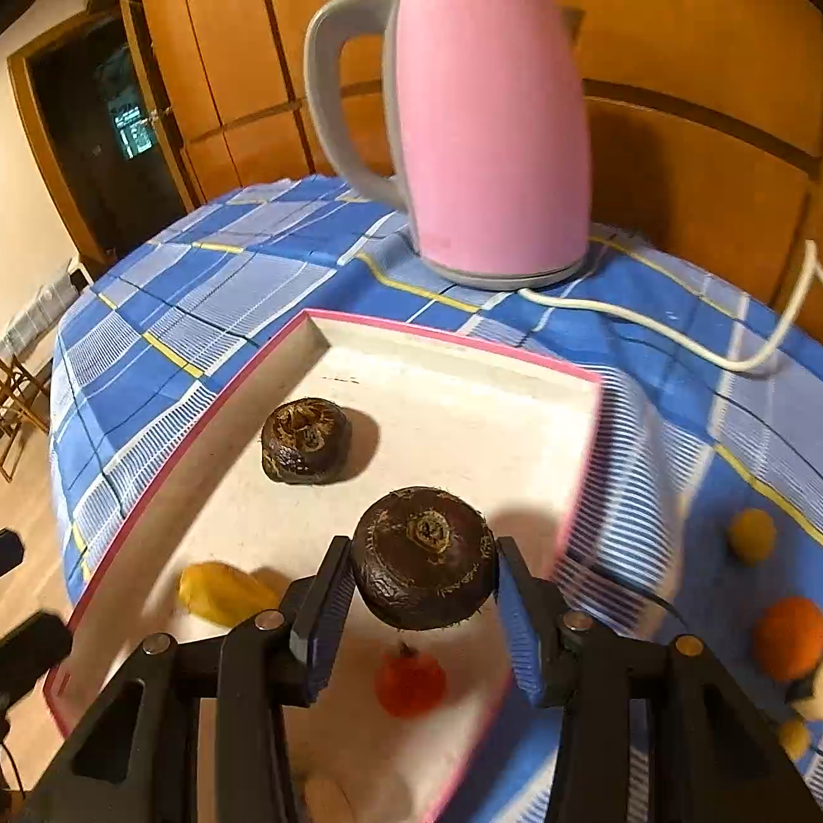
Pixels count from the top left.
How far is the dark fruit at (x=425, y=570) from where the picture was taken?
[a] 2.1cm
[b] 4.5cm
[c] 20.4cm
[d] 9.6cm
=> [d]
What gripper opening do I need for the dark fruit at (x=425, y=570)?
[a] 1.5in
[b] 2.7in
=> [a]
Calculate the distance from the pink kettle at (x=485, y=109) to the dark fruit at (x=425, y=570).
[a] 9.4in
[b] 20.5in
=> [a]
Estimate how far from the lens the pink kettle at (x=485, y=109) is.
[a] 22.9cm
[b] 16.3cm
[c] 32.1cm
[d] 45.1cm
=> [b]
